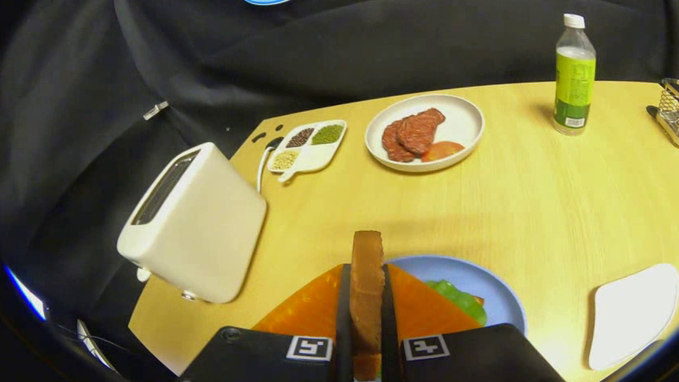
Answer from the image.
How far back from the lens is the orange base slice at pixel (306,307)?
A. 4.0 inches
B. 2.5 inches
A.
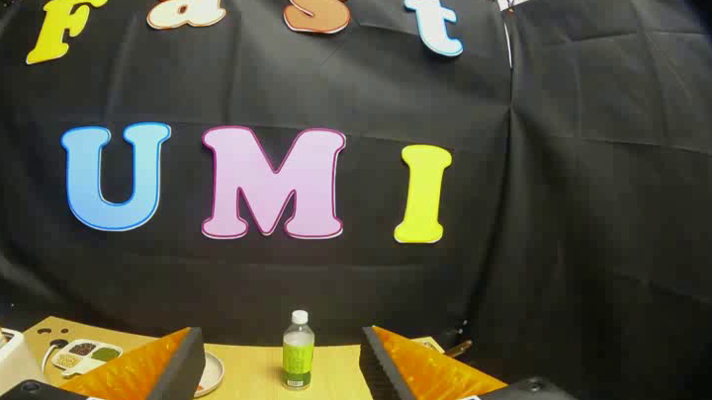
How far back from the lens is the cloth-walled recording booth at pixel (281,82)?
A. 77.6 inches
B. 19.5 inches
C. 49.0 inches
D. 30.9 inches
D.
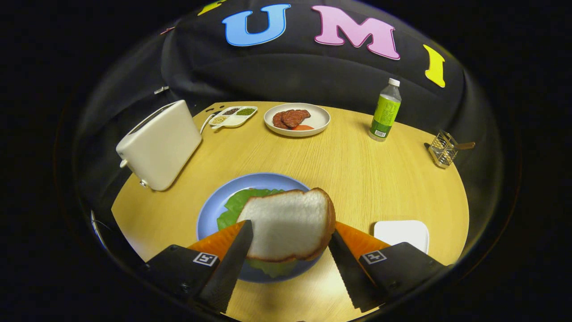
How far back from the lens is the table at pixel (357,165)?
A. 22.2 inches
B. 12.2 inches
B.
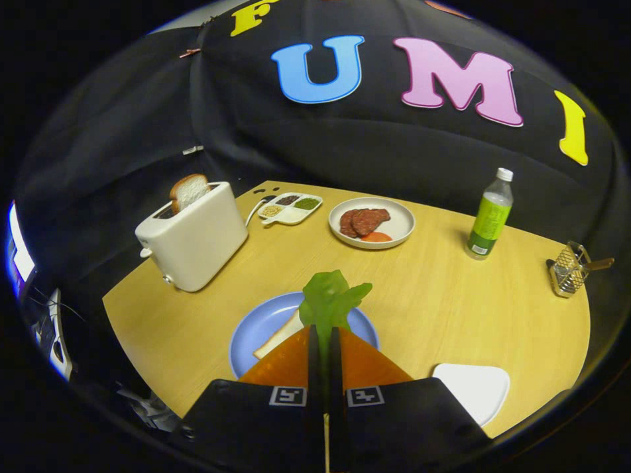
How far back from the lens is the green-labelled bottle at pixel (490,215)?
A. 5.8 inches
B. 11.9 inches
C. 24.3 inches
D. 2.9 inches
B.
